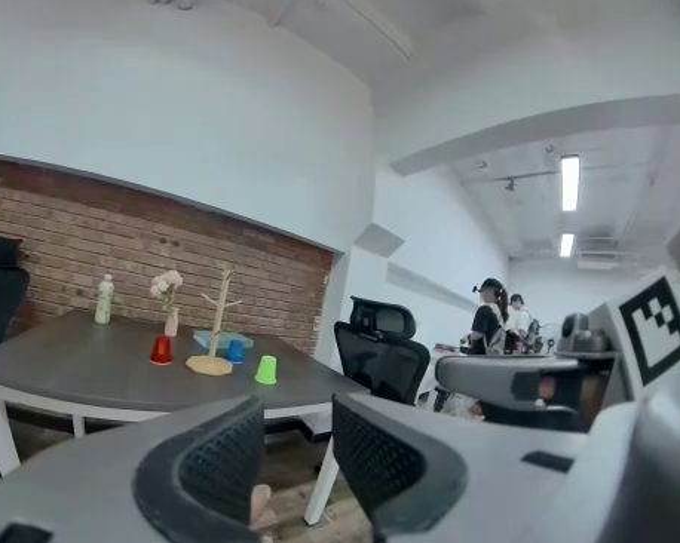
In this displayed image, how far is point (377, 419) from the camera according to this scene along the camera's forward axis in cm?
8.1

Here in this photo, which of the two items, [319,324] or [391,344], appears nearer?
[391,344]

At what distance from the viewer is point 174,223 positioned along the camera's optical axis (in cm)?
98.6

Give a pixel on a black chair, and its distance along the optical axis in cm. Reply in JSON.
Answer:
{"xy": [388, 347], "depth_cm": 99.7}

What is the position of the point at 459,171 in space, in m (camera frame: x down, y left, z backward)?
(-1.403, -1.721, -2.967)

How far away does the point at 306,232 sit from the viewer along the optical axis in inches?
54.81

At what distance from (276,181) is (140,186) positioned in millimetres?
752

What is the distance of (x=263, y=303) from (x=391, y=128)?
169.6cm

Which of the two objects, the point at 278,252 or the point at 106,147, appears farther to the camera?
the point at 278,252

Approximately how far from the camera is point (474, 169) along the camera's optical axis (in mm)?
2841

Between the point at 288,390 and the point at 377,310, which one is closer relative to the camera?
the point at 288,390

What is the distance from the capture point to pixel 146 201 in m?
0.88

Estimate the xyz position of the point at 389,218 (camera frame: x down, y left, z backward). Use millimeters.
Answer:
(-375, -359, -1604)

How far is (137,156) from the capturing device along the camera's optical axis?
74.0 centimetres

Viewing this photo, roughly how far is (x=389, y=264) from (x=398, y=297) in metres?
0.46

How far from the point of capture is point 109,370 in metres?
0.36

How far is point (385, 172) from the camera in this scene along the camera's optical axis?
1.60 m

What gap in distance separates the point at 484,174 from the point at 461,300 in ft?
5.94
